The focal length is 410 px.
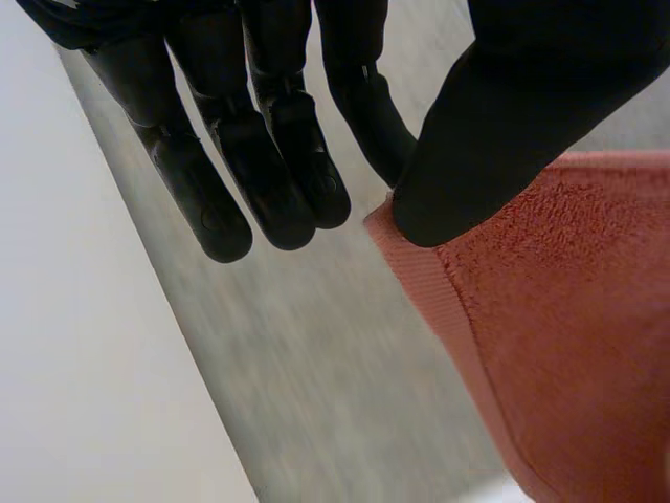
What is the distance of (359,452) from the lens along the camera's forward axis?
0.53m

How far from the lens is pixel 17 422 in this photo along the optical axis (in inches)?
13.67

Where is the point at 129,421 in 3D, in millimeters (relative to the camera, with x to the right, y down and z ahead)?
(-215, 174, 425)

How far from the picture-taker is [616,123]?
0.55m

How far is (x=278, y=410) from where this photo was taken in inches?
21.49

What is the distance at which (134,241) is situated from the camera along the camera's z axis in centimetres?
56.9

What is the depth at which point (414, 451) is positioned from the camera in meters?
0.53

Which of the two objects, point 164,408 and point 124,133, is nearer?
point 164,408

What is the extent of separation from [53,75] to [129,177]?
0.18 m

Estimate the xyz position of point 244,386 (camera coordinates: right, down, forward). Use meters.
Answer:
(-0.123, 0.177, 0.553)

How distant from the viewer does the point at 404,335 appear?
1.777 feet

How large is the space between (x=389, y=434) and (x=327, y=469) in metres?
0.09

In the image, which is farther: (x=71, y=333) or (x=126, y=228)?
(x=126, y=228)

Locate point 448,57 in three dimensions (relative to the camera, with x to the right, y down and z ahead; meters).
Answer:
(0.155, -0.272, 0.562)

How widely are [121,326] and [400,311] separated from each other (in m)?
0.34

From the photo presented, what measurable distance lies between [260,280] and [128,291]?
0.17 m

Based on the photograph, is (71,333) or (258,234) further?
(258,234)

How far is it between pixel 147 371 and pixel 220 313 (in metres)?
0.12

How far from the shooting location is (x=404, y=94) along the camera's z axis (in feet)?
1.86

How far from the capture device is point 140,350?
0.49 m

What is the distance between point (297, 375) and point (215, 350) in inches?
4.69
